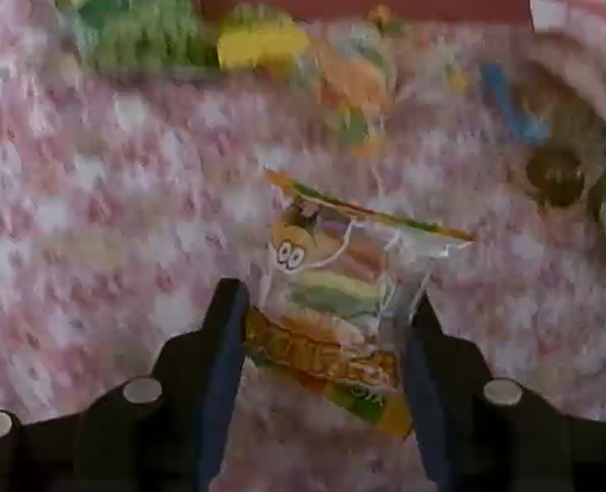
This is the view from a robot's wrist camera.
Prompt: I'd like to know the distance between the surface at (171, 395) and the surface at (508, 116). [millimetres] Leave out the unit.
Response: 167

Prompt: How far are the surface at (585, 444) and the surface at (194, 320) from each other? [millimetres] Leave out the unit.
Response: 100

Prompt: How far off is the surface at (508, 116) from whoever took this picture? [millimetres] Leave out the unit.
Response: 186

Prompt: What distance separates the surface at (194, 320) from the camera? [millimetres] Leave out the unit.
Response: 134

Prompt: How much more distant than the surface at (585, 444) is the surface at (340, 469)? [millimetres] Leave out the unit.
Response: 55

